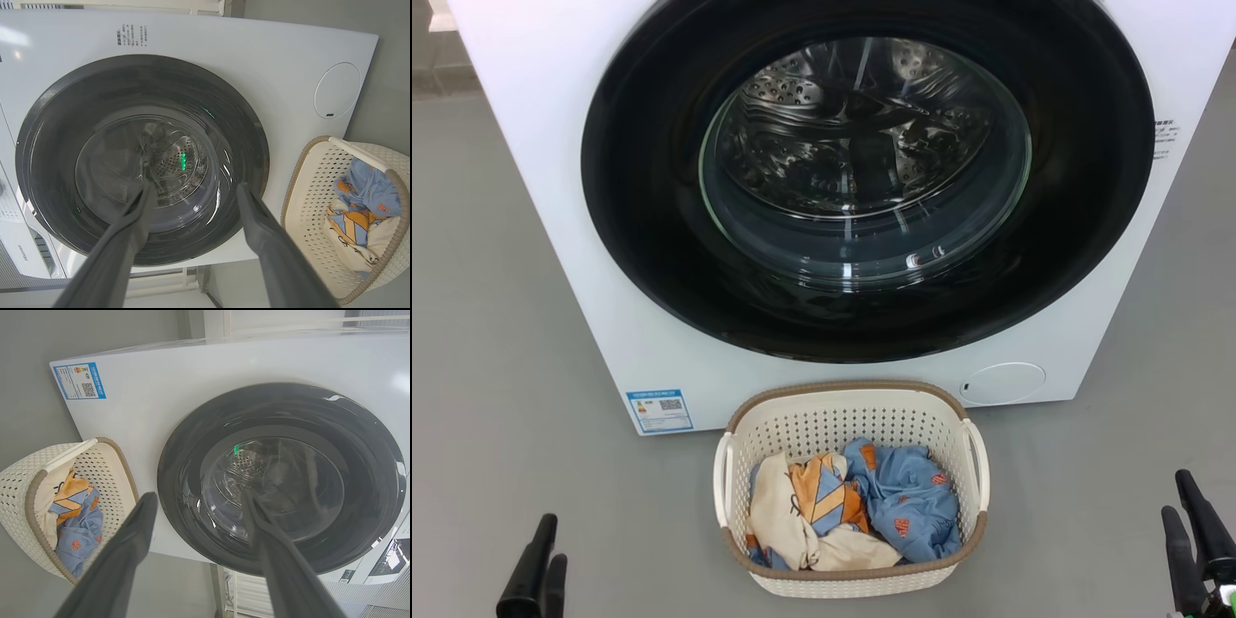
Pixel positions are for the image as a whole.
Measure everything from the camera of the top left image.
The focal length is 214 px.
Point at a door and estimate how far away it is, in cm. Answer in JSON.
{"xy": [57, 128], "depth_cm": 33.9}
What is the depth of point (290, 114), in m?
0.41
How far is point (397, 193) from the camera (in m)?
0.30
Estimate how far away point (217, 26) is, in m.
0.32
